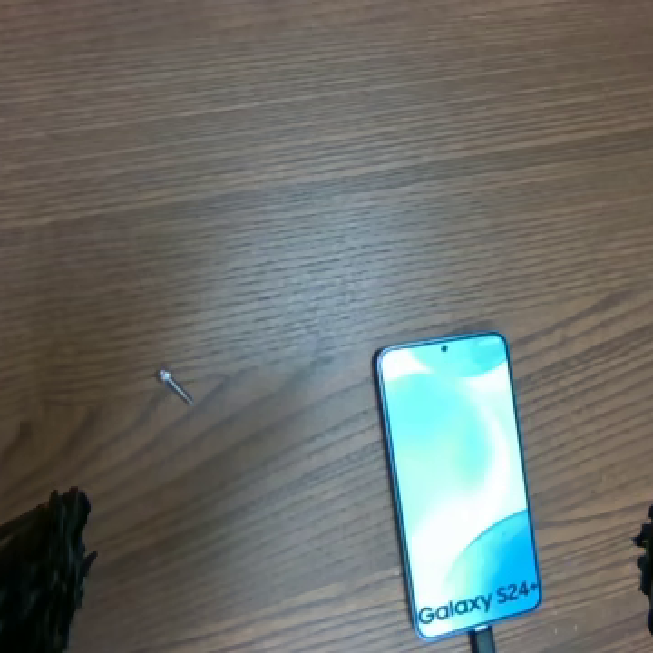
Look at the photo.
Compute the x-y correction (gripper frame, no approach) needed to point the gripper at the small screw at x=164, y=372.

10.1 cm left, 7.5 cm down

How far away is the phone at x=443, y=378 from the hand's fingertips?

22.4 cm

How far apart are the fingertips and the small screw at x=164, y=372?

21.9 cm

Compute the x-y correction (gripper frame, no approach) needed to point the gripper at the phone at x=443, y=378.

3.9 cm right, 9.1 cm down

